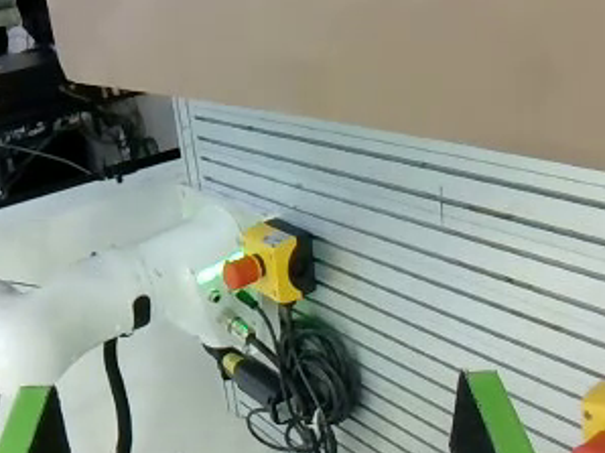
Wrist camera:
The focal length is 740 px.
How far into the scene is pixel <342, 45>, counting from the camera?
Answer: 51.7 cm
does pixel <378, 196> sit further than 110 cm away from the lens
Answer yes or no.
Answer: no
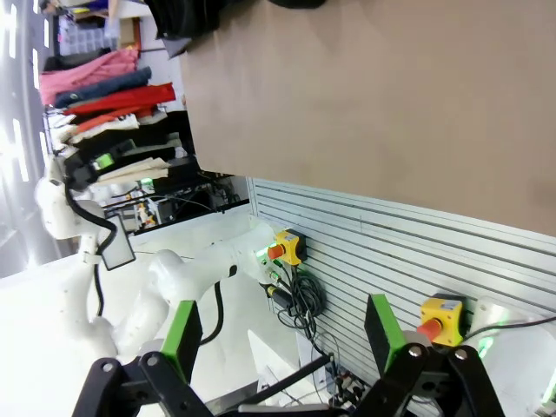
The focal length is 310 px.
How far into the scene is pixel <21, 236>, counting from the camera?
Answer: 326.5 cm
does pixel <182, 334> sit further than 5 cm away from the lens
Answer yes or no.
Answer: yes
